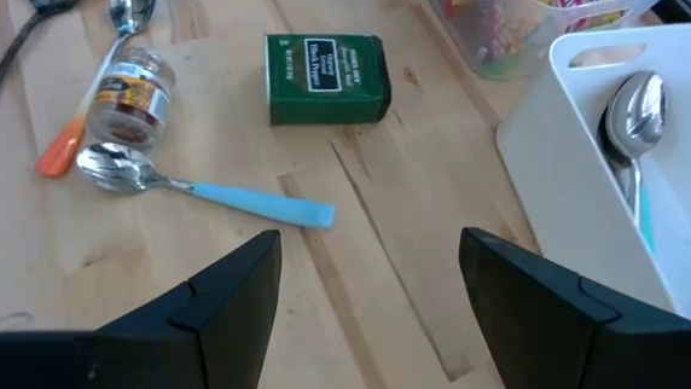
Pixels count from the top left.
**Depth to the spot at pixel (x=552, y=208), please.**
It's roughly 240 mm from the lens.

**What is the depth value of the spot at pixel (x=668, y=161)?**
Its depth is about 292 mm.

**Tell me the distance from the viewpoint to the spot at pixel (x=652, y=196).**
About 289 mm from the camera.

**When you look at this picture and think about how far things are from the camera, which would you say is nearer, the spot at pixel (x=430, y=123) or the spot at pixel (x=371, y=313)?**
Closer: the spot at pixel (x=371, y=313)

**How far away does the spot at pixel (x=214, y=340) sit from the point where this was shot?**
65 mm from the camera.

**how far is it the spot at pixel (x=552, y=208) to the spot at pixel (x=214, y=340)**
The distance is about 230 mm.

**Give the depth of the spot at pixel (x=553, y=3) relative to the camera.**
Maybe 273 mm.

